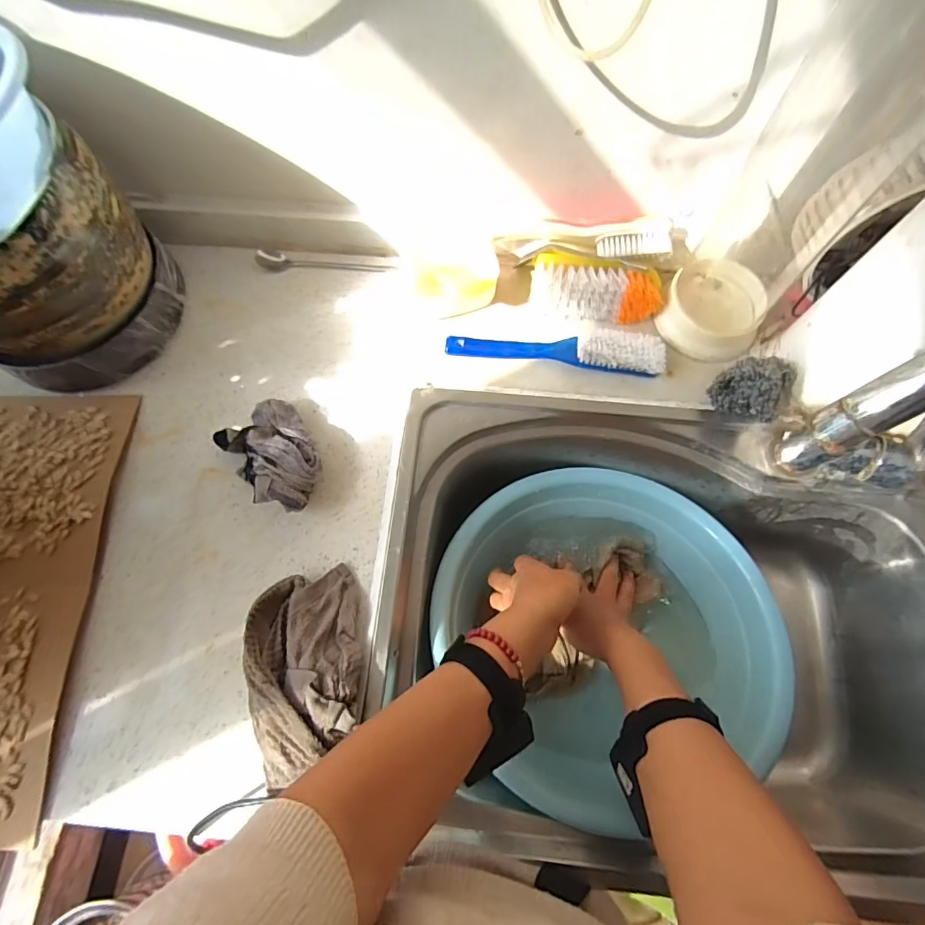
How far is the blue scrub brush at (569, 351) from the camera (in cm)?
53.1
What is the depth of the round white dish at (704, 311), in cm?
54.0
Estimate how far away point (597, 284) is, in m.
0.52
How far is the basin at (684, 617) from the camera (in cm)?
53.2
